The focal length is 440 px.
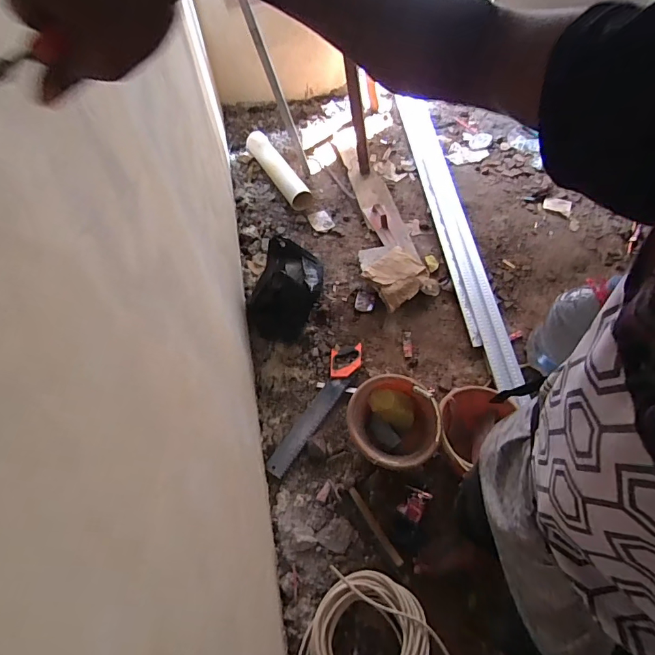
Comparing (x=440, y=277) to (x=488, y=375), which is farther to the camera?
(x=440, y=277)

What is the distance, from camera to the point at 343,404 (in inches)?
61.74

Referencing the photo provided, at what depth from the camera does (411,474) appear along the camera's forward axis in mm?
1426

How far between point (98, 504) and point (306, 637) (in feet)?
3.391

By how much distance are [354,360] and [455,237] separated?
794 millimetres

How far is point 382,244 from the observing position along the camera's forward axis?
6.465 ft

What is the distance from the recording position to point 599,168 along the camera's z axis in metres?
0.301

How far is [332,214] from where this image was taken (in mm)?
2156

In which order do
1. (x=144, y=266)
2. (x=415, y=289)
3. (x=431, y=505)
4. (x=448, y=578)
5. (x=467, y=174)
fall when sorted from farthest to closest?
(x=467, y=174), (x=415, y=289), (x=431, y=505), (x=448, y=578), (x=144, y=266)

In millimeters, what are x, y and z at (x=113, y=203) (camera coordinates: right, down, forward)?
(-287, -167, 600)

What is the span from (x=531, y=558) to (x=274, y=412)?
1155 mm

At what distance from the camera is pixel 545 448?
43.5cm

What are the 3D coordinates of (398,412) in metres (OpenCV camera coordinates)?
(0.218, 0.260, 1.360)

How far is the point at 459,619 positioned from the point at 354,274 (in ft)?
4.207

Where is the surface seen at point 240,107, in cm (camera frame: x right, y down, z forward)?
(-48.6, -122.5, 248.7)

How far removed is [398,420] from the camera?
1.388 metres

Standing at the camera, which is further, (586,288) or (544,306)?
(544,306)

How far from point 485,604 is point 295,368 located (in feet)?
3.076

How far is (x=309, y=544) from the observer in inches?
51.43

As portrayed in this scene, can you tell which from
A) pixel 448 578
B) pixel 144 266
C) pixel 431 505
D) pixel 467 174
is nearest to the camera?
pixel 144 266

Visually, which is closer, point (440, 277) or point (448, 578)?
point (448, 578)

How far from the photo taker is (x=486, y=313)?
174.4cm

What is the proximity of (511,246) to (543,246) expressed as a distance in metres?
0.138
